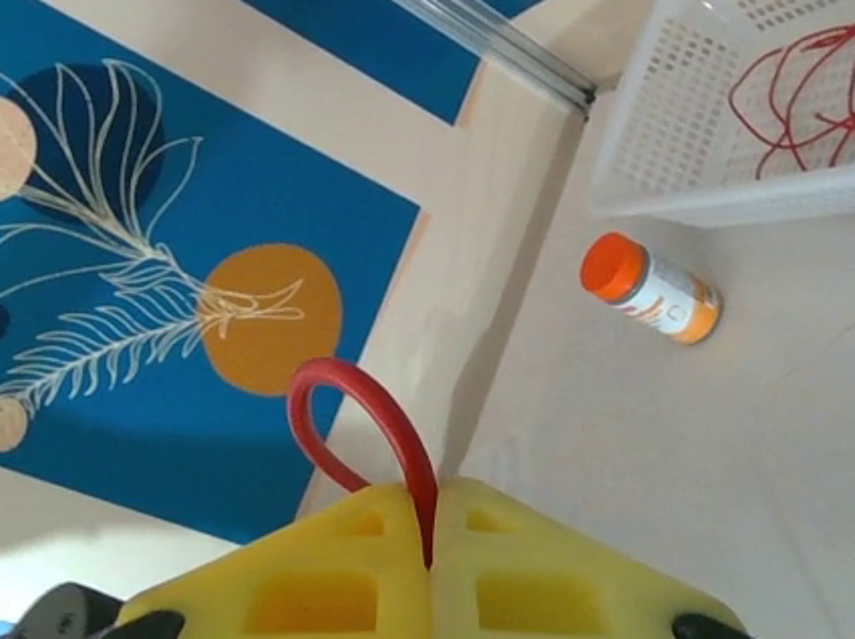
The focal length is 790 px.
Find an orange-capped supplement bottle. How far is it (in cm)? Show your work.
Position in the image: (624, 272)
Endpoints: (587, 252), (714, 326)
Span in pixels = sqrt((714 - 587)^2 + (326 - 252)^2) = 147 px
Physical span: about 11.7 cm
Distance = focal length * physical span / span in pixels = 790 * 11.7 / 147 = 62.9 cm
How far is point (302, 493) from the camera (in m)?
0.839
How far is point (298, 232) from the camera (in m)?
0.858
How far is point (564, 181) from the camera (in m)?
0.963
